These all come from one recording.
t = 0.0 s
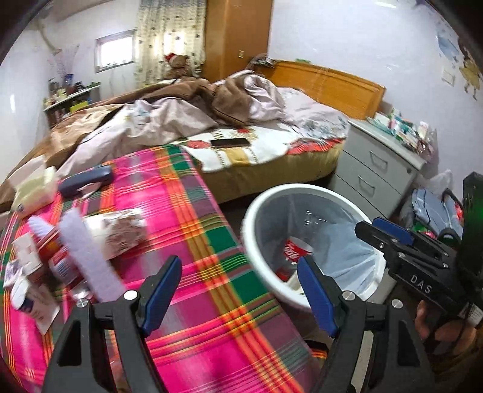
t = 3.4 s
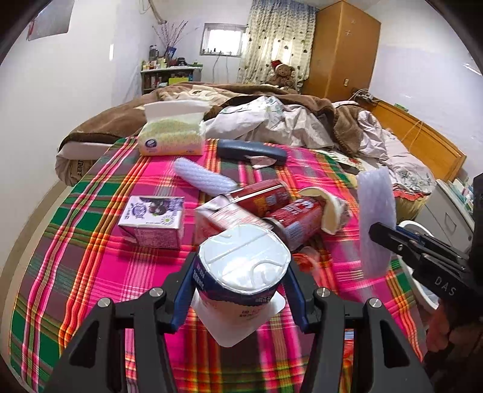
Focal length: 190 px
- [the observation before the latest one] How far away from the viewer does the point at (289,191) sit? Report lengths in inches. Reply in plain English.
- Close to 13in.
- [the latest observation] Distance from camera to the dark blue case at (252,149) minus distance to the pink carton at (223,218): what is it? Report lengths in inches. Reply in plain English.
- 7in, approximately.
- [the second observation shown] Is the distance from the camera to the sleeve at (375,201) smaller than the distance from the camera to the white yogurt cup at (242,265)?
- no
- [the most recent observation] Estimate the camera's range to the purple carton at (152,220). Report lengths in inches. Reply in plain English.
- Its depth is about 7in.
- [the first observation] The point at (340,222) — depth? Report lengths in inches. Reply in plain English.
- Around 13in.
